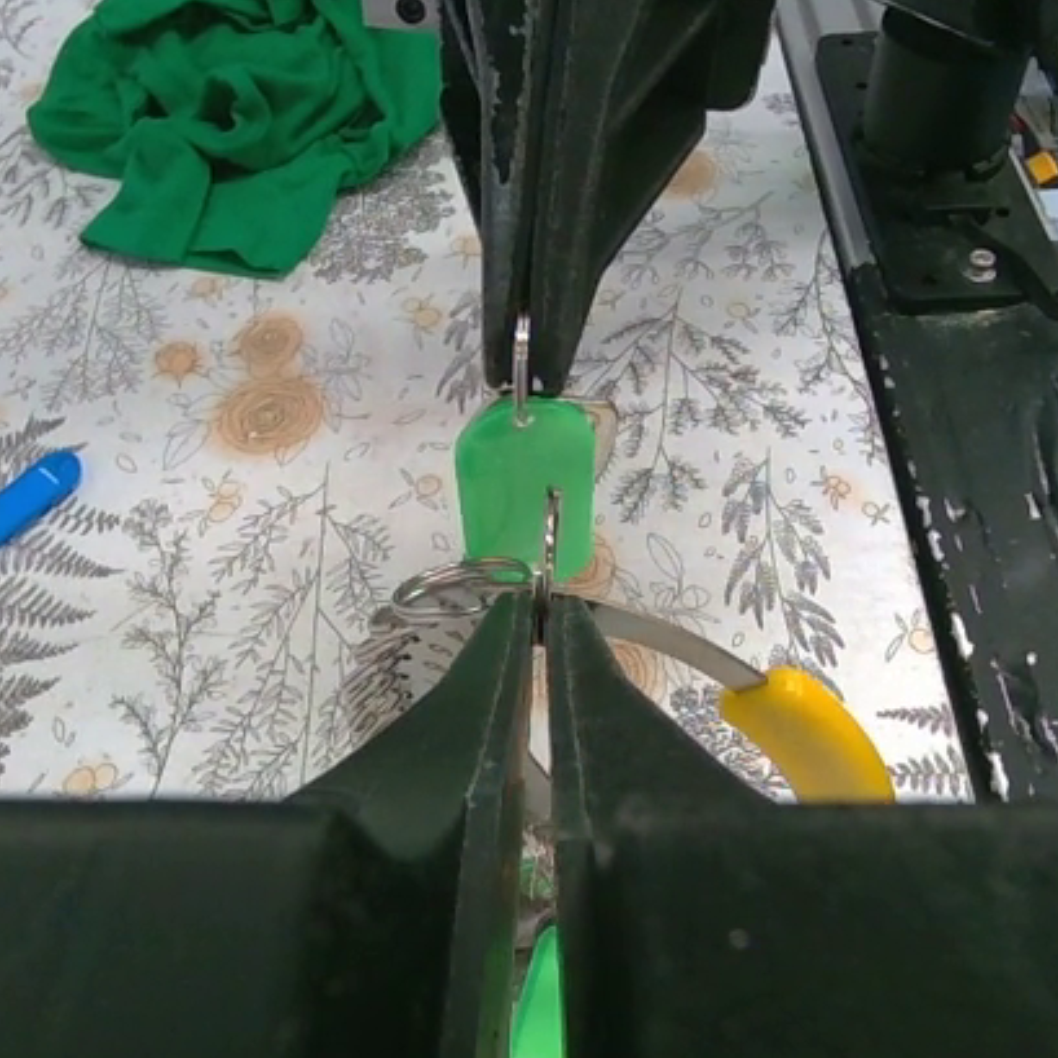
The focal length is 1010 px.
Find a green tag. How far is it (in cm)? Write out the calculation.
Position in the image: (510, 461)
Opposite edges: (459, 490), (593, 490)
Apparent span = 593 - 459 = 134 px
Actual span ~ 2.1 cm
Depth = focal length * actual span / apparent span = 1010 * 2.1 / 134 = 15.8 cm
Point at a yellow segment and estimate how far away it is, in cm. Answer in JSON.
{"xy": [792, 717], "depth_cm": 15.6}
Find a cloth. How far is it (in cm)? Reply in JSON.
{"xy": [228, 86], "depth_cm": 46.1}
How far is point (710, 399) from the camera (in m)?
0.386
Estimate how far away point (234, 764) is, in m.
0.309
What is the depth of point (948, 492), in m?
0.351
